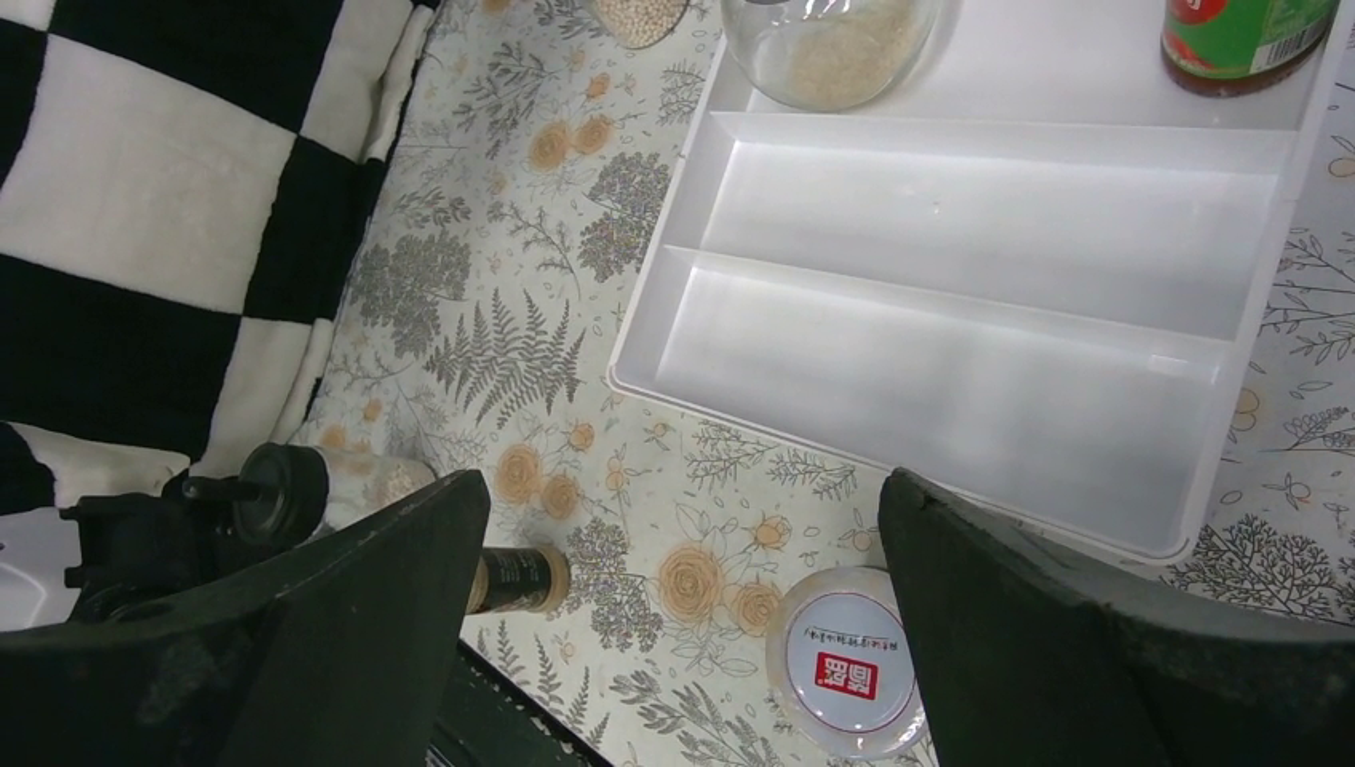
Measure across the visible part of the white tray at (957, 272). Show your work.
True span ≈ 27.1 cm
Edge pixels: (687, 139), (1261, 309)
Span in the image = √((1261 - 687)² + (309 - 139)²) = 599 px
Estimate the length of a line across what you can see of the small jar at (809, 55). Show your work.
True span ≈ 9.3 cm
Edge pixels: (732, 55), (919, 55)
Span in the image = 919 - 732 = 187 px
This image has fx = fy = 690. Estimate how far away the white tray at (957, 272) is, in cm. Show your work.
Depth = focal length × true span / span in the image = 690 × 27.1 / 599 = 31.2 cm
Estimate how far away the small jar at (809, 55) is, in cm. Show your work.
Depth = focal length × true span / span in the image = 690 × 9.3 / 187 = 34.3 cm
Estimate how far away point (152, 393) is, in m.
0.518
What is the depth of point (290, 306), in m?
0.567
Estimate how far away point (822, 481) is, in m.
0.345
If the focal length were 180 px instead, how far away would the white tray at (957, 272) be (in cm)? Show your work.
Depth = focal length × true span / span in the image = 180 × 27.1 / 599 = 8.1 cm
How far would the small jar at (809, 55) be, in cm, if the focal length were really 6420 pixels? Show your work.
Depth = focal length × true span / span in the image = 6420 × 9.3 / 187 = 319.3 cm
